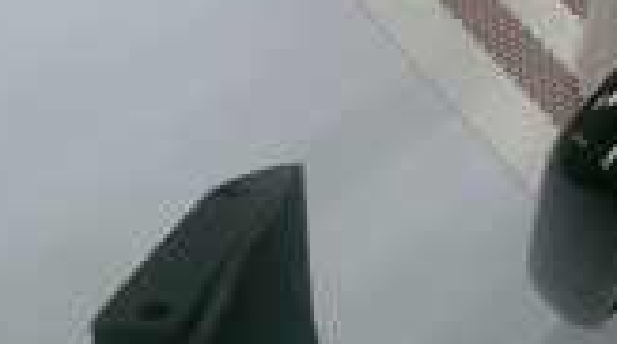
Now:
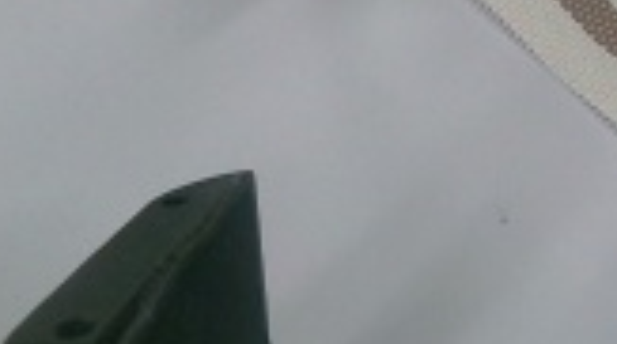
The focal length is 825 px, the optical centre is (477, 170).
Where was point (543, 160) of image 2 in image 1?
out of view
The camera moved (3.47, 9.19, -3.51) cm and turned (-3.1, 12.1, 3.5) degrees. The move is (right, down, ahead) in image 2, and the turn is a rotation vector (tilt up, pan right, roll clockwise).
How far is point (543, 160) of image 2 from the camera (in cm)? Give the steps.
Same point in image 1: out of view, so can't triangulate
Depth ≈ 18.0 cm
